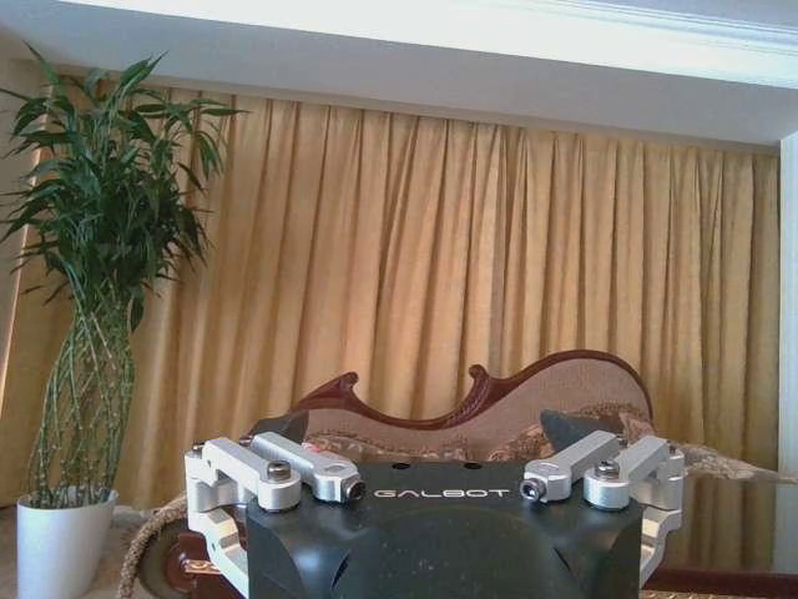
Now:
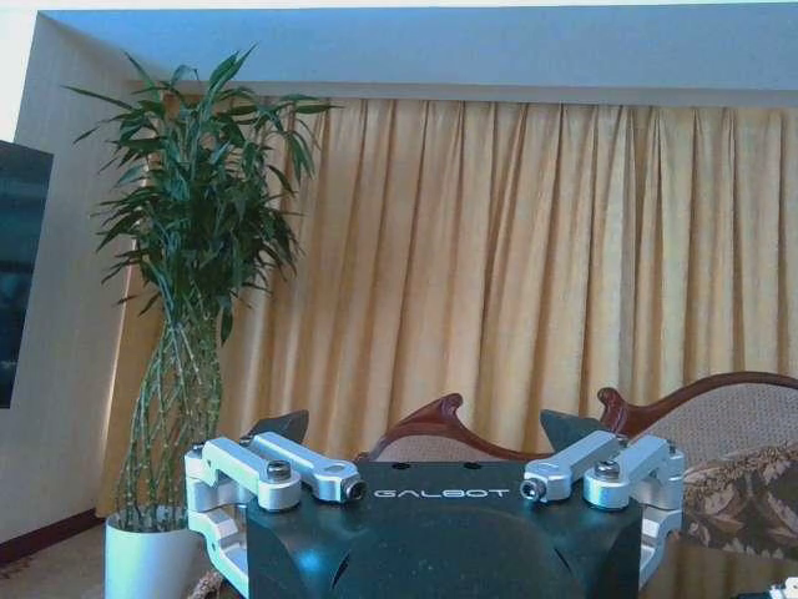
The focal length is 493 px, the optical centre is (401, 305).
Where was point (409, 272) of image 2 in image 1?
[311, 264]
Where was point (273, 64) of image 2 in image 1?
[180, 62]
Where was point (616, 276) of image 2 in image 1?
[489, 271]
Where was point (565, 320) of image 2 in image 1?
[447, 308]
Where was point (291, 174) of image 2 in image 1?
[199, 171]
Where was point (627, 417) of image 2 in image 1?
[491, 388]
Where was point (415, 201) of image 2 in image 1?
[317, 199]
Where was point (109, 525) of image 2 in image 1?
[21, 505]
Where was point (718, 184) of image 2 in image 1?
[570, 196]
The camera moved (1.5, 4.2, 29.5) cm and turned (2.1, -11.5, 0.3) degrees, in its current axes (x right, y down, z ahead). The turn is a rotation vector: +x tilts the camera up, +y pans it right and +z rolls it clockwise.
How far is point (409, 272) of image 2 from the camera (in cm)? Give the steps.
In image 1: (311, 264)
Lens distortion: small
Corrected for the turn = (311, 264) rotated by (-2.1, 11.5, -0.3) degrees = (411, 283)
Shift in y = 283 − 272 = 11 px
Pixels from centre = 283 − 305 = -22 px
Depth = (focal length × move down − pixels from centre × move ahead) / shift = (493 × 4.2 − (-22) × 29.5) / 11 = (2070.6 − (-649)) / 11 = 2719.6 / 11 = 247.2 cm
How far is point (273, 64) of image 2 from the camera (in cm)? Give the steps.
In image 1: (180, 62)
Lens distortion: small
Corrected for the turn = (180, 62) rotated by (-2.1, 11.5, -0.3) degrees = (292, 100)
Shift in y = 100 − 64 = 36 px
Pixels from centre = 100 − 305 = -205 px
Depth = (focal length × move down − pixels from centre × move ahead) / shift = (493 × 4.2 − (-205) × 29.5) / 36 = (2070.6 − (-6047.5)) / 36 = 8118.1 / 36 = 225.5 cm
